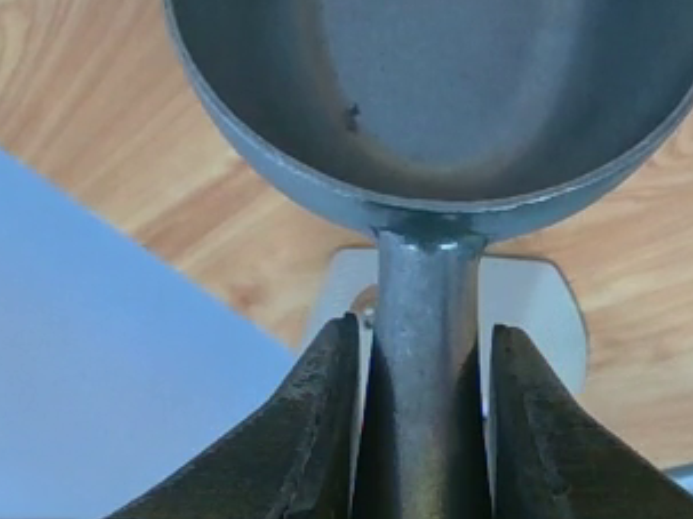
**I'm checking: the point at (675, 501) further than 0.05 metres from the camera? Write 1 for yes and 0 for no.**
1

